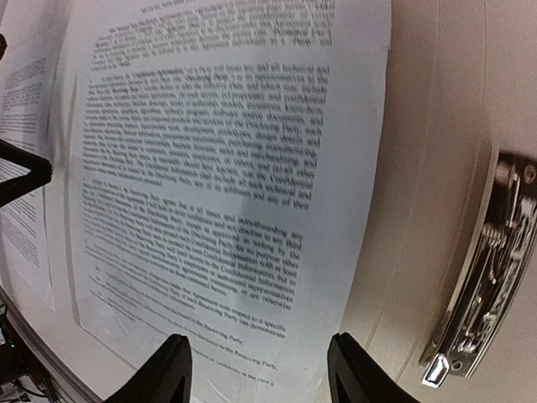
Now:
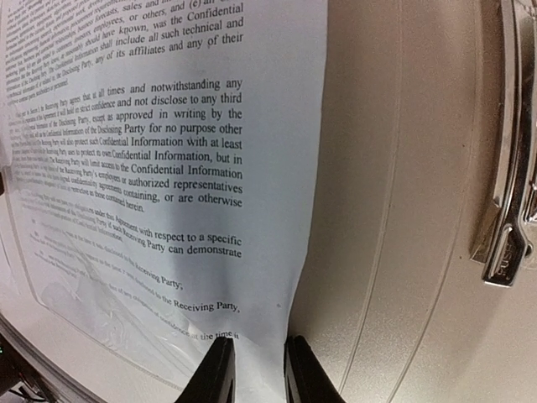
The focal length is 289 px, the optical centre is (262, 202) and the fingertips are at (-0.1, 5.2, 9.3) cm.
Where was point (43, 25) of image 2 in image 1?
[128, 116]
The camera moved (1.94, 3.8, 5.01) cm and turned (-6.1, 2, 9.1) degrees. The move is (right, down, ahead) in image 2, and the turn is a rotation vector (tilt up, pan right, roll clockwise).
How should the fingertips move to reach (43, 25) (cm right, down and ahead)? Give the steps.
In image 1: (128, 116)
Lens distortion: too large to triangulate
Depth ≈ 9.9 cm
Right of the camera ≈ -11.3 cm
Down from the camera ≈ -9.1 cm
Offset = (right, down, depth) - fingertips = (-11.3, -9.1, 9.9) - (-0.1, 5.2, 9.3) = (-11.2, -14.3, 0.6) cm
Between the fingers? no
